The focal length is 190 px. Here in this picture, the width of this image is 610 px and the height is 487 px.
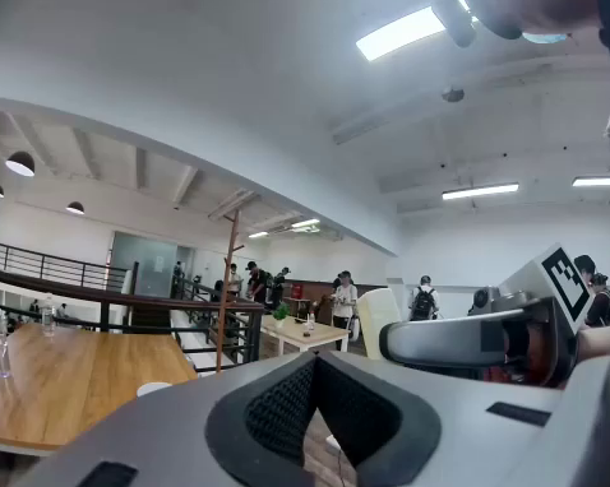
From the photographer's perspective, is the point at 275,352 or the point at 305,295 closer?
the point at 275,352

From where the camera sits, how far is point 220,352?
3.560ft

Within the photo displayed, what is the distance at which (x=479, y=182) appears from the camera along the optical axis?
257.6 cm

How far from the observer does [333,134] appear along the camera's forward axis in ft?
8.555

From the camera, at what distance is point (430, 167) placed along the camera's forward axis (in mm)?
2867

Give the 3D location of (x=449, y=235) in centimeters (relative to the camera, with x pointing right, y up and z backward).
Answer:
(297.7, 21.9, -337.9)

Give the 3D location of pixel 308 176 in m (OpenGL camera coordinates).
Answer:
(0.032, 0.788, -2.211)

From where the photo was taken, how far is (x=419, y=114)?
179.7 centimetres

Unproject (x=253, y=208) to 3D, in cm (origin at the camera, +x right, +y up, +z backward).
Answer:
(-144.4, 98.9, -530.7)

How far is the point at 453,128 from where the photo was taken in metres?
1.991

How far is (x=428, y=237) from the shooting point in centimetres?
367.1

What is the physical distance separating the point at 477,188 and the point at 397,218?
6.298ft

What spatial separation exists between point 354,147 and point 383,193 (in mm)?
1185

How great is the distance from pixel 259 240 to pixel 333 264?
2432 millimetres

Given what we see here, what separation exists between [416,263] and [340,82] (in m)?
3.544

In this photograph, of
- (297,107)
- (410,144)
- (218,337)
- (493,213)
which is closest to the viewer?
(218,337)

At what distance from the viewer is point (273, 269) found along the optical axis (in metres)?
6.516

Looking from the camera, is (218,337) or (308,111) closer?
(218,337)

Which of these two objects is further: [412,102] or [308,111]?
[308,111]

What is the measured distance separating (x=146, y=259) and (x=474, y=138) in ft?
26.610

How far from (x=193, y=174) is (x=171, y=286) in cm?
368.7

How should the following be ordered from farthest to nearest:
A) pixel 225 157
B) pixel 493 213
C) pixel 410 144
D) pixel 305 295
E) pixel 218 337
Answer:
1. pixel 305 295
2. pixel 493 213
3. pixel 410 144
4. pixel 225 157
5. pixel 218 337

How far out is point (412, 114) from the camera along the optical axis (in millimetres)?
1826
